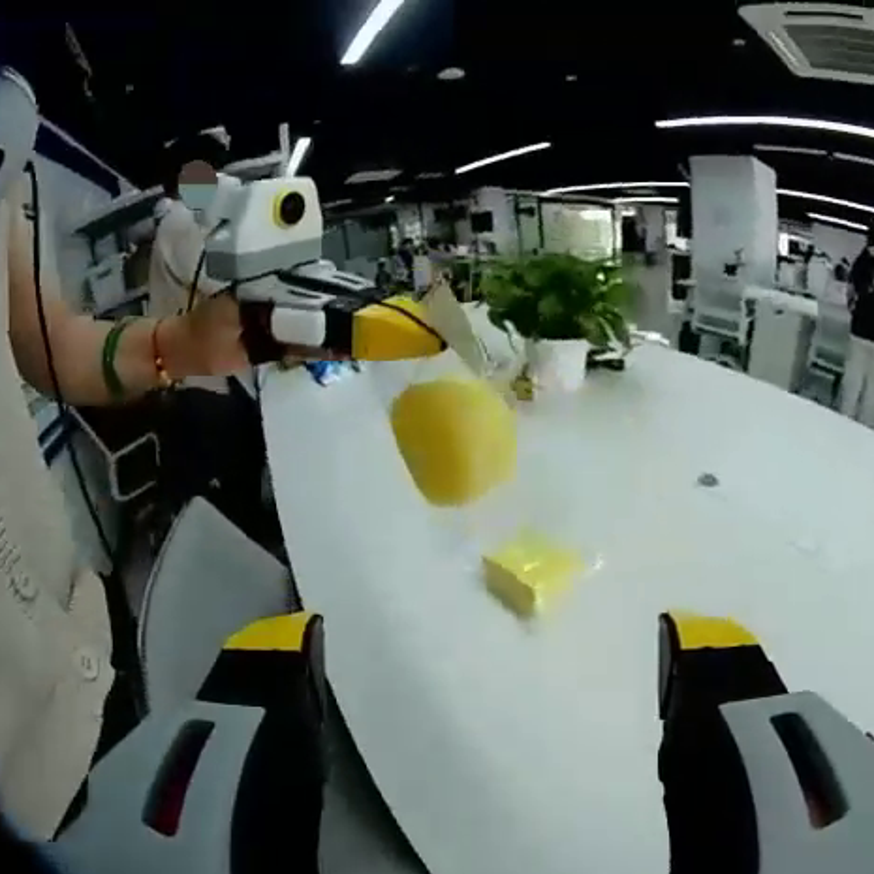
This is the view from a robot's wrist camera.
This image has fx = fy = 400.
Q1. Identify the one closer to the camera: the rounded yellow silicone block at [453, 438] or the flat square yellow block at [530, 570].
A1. The rounded yellow silicone block, I think.

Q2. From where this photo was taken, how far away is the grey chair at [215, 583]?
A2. Somewhere near 31.9 centimeters.

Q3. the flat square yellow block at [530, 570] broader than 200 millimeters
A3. No.

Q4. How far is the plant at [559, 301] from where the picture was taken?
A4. Close to 77.5 centimeters.

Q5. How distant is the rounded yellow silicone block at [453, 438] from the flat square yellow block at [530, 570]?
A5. Around 24.7 centimeters, point to point.

